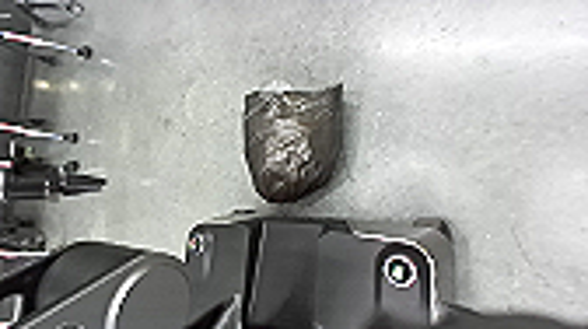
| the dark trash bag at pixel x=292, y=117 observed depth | 83.4cm |
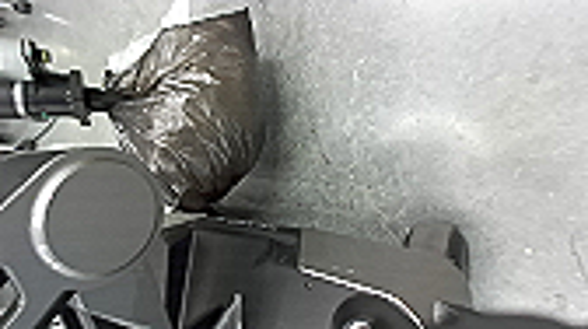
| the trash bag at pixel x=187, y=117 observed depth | 49.4cm |
